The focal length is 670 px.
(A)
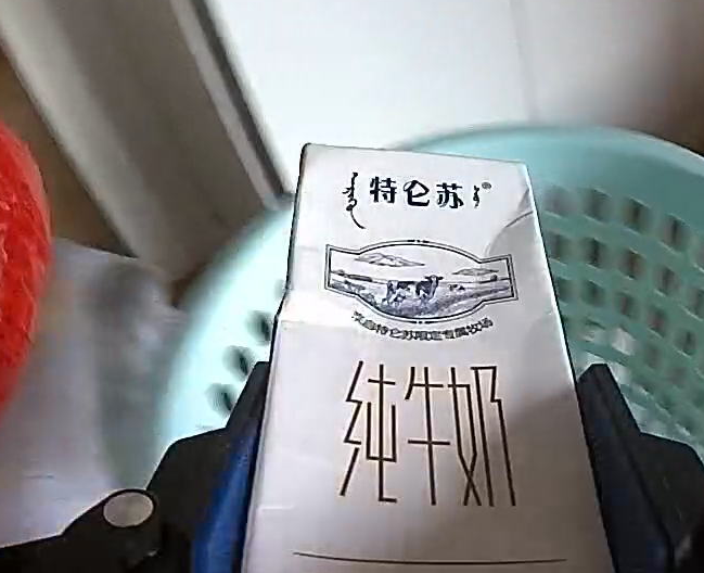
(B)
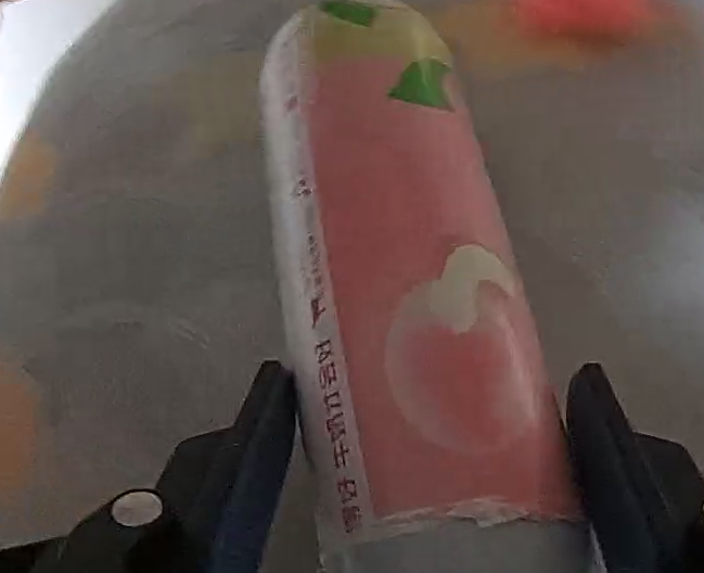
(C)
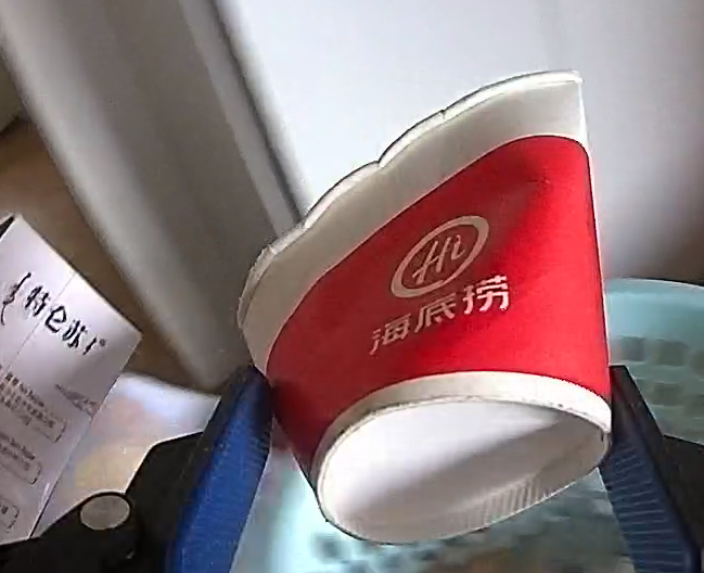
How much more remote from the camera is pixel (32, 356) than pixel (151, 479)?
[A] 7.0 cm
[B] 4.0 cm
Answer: A
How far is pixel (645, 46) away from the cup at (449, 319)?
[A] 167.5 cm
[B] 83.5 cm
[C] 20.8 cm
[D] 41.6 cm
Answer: B
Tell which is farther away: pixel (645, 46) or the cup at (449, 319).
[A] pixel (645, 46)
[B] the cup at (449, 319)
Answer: A
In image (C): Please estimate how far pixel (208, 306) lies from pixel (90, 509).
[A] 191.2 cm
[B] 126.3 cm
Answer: B
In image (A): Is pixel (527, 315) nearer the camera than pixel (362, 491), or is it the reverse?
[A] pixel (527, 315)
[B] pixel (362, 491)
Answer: B
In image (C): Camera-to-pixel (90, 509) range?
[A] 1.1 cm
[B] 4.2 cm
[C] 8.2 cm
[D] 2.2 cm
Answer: C
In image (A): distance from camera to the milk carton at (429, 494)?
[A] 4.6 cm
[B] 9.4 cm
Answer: B
